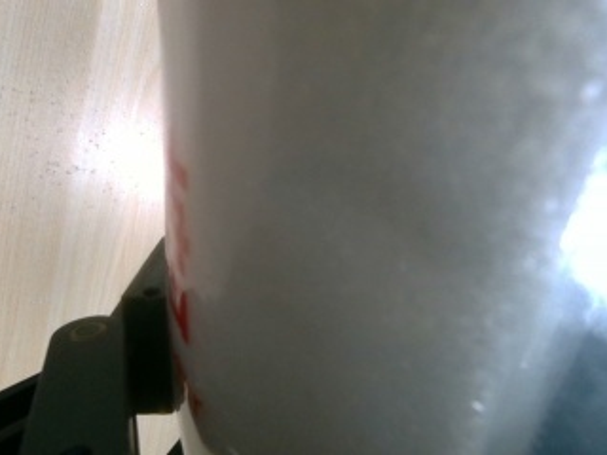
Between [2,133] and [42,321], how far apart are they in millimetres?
98

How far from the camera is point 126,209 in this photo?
26.2cm

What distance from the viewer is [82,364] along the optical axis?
60mm

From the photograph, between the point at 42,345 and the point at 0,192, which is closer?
the point at 0,192

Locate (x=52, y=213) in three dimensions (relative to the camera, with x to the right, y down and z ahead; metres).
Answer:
(-0.122, -0.007, 0.190)

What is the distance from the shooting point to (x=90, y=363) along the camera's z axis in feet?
0.198

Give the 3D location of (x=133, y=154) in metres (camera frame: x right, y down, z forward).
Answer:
(-0.110, -0.047, 0.257)

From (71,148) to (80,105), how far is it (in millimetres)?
22

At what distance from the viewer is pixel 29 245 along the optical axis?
0.586 feet

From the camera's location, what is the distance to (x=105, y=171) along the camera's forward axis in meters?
0.229

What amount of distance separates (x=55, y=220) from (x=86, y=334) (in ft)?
0.511

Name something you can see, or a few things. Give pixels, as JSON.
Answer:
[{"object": "bag", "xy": [395, 228]}]

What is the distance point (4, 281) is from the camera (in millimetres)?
168

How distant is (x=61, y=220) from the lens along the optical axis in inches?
7.82

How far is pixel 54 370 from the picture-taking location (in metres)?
0.058

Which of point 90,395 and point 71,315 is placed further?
point 71,315

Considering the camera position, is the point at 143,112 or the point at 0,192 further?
the point at 143,112
